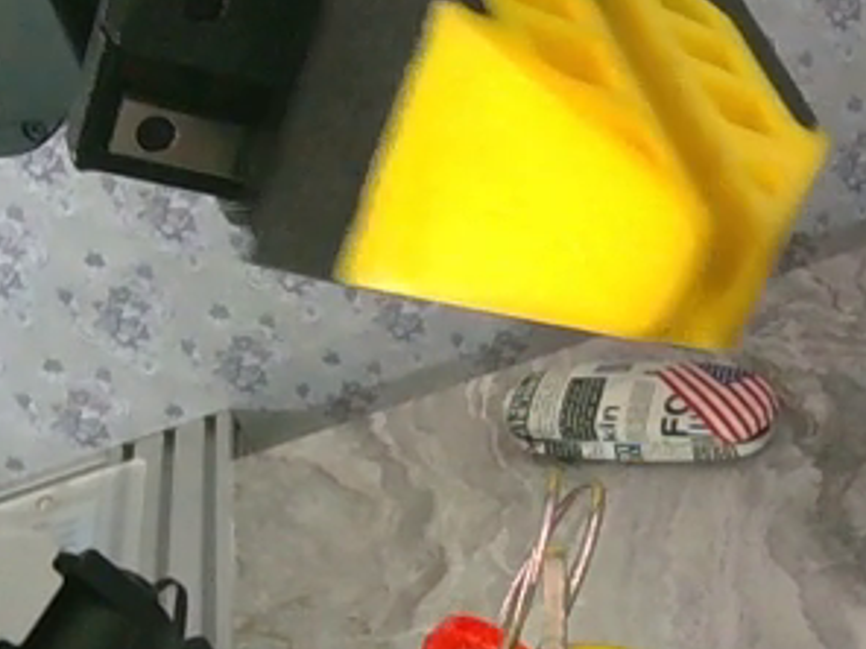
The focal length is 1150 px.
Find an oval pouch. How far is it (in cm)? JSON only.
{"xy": [639, 410], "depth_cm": 65.3}
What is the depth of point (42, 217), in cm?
71.3
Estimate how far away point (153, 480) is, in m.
0.765
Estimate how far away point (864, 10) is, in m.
0.775
